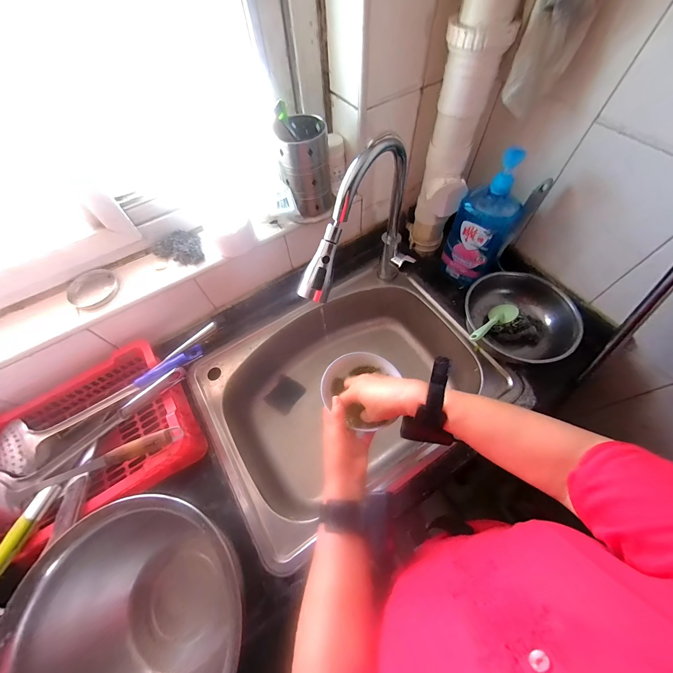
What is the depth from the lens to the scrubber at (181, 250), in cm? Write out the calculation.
Edges: (150, 248), (202, 248)
Physical size parallel to the image plane ≈ 10.0 cm
Size in the image = 202 - 150 = 52 px
Focal length ≈ 280 px
Distance = focal length · physical size / size in the image = 280 · 10.0 / 52 = 53.8 cm
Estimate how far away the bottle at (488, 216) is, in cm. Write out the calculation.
Edges: (523, 148), (453, 281)
Physical size parallel to the image plane ≈ 31.2 cm
Size in the image = √((523 - 453)² + (281 - 148)²) = 150 px
Distance = focal length · physical size / size in the image = 280 · 31.2 / 150 = 58.2 cm
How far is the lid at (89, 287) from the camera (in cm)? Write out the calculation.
Edges: (66, 289), (119, 289)
Physical size parallel to the image plane ≈ 9.8 cm
Size in the image = 119 - 66 = 53 px
Distance = focal length · physical size / size in the image = 280 · 9.8 / 53 = 51.8 cm
